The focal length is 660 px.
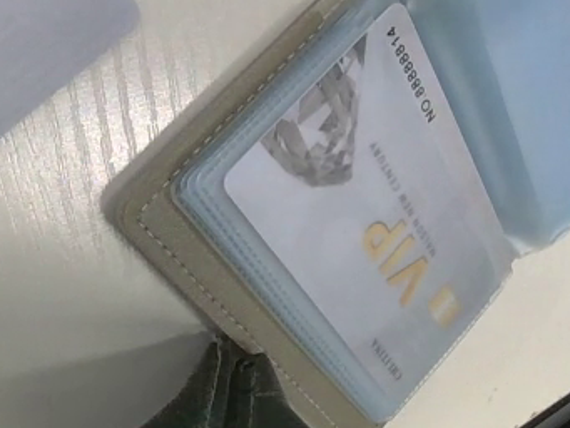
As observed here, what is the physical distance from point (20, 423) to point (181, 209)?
0.053m

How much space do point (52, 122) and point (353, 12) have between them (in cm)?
6.3

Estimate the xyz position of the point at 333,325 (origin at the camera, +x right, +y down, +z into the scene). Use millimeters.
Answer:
(11, 26, 150)

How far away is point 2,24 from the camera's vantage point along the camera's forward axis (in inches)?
4.19

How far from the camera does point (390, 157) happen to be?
146 millimetres

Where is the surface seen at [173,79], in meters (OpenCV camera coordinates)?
(-0.021, -0.025, 0.126)

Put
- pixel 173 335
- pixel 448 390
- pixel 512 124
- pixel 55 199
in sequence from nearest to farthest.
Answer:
1. pixel 55 199
2. pixel 173 335
3. pixel 512 124
4. pixel 448 390

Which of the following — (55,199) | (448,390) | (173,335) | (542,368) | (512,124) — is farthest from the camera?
(542,368)

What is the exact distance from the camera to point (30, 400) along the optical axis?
0.125 m

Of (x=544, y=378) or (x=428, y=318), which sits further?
(x=544, y=378)

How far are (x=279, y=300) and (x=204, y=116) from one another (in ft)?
0.136

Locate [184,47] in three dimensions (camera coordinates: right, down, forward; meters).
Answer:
(-0.019, -0.031, 0.126)

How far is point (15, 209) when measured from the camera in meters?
0.115

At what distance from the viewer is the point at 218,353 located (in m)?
0.138

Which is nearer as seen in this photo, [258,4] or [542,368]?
[258,4]

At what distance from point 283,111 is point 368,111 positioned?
0.069 ft

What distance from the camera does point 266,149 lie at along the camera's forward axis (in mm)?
129

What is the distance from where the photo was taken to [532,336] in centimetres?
22.4

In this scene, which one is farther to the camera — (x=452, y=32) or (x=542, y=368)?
(x=542, y=368)

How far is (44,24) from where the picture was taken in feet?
0.361

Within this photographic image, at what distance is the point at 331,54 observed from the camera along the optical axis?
0.433 feet

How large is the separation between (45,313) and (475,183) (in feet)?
0.347

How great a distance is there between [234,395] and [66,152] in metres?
0.052
